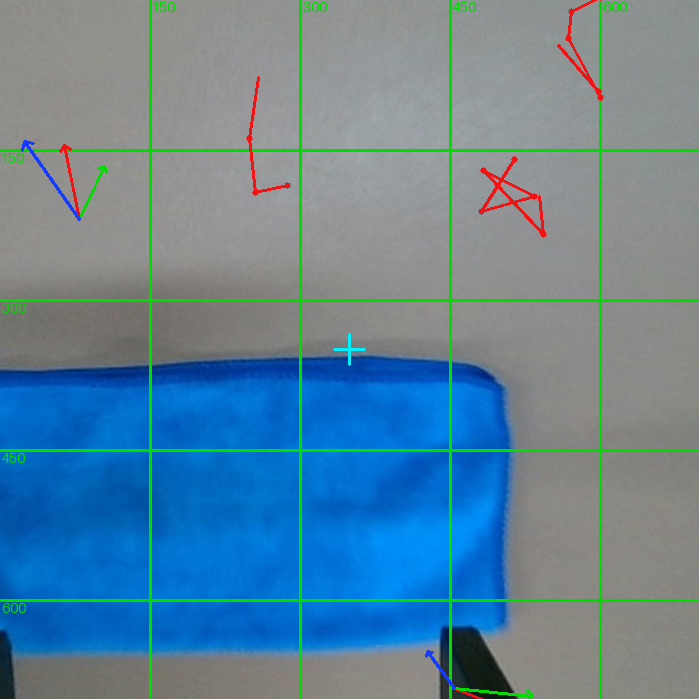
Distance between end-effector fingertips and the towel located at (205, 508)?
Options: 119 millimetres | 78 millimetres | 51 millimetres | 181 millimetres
181 millimetres

